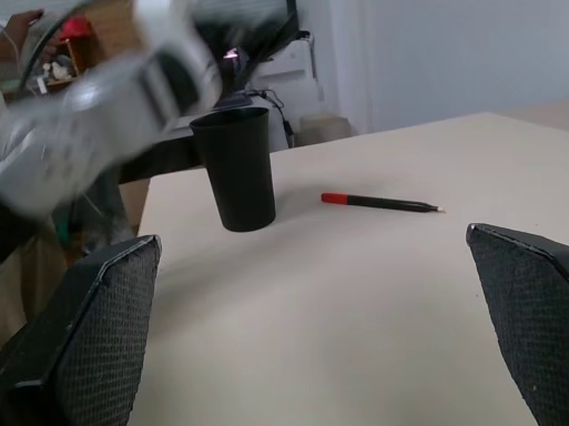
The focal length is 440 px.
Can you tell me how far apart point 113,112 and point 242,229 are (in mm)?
209

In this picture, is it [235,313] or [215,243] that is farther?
[215,243]

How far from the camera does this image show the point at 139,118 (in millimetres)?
291

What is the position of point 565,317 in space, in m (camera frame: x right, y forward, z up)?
(0.045, 0.070, -0.017)

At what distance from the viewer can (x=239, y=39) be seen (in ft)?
1.13

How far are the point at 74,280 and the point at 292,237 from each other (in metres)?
0.36

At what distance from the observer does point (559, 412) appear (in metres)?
0.07

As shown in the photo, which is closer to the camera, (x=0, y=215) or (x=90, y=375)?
(x=90, y=375)

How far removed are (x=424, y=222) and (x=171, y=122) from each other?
0.829 feet

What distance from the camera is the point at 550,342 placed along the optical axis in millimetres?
73

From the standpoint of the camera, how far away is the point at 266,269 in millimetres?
380

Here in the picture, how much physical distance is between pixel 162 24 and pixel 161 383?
23.8 centimetres

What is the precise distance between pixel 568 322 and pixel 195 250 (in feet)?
1.27

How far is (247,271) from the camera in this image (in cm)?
38.1

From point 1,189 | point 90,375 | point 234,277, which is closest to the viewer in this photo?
point 90,375

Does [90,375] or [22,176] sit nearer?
[90,375]

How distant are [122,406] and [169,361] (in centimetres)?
22.5

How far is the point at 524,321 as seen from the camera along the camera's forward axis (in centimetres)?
8.1

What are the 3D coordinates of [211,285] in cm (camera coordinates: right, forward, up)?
(-6.2, 36.5, -6.1)

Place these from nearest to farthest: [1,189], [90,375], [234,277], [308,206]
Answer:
[90,375] < [1,189] < [234,277] < [308,206]

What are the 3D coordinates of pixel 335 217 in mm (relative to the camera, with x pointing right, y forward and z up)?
(53, 460, -5)

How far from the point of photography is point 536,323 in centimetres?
7.7

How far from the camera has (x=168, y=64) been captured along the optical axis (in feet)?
1.00
